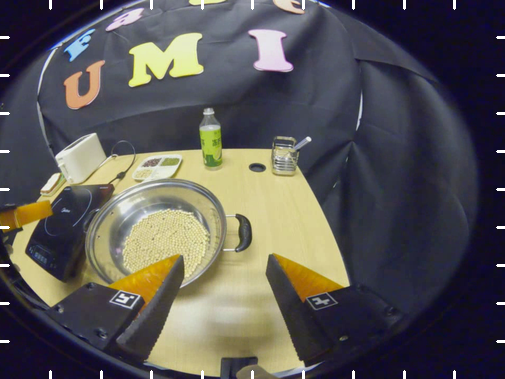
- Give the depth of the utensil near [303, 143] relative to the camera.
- Approx. 17.1 inches.
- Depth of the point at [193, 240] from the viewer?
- Approx. 11.6 inches.
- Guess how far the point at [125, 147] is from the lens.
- Approx. 24.5 inches.
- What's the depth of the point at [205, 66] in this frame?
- Approx. 20.1 inches.
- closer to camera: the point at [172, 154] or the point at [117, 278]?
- The point at [117, 278].
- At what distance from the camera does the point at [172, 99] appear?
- Approx. 22.7 inches.
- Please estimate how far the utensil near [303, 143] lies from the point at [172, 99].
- Approx. 22.9 inches.
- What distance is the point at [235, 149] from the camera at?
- Approx. 26.3 inches.
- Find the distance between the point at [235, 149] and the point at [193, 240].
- Approx. 18.8 inches.
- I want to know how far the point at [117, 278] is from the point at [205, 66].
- Approx. 32.7 inches.
